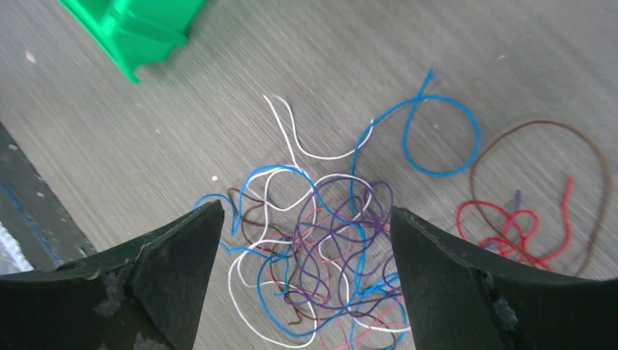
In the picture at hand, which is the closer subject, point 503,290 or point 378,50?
point 503,290

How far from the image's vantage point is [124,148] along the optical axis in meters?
0.34

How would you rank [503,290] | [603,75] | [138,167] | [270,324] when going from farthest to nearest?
[138,167] → [270,324] → [603,75] → [503,290]

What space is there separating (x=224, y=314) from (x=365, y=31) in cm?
30.3

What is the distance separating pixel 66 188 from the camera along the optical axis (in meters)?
0.38

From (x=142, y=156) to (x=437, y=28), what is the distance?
0.30 m

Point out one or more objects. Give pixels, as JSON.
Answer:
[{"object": "red cable", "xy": [532, 216]}]

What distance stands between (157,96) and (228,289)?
0.687 feet

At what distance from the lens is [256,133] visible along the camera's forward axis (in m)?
0.29

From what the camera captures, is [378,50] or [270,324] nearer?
[378,50]

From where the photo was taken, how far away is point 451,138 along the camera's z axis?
0.24 m

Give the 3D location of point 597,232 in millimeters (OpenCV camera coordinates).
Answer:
(202, 40, 220)

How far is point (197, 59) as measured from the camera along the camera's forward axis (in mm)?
298

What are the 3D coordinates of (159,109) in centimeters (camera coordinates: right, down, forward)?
(-15.4, -6.8, 31.9)

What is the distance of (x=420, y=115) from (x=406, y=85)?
0.085ft

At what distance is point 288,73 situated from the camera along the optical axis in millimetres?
273

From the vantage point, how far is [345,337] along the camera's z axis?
0.29 m

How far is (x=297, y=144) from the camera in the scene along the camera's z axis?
27.7 centimetres
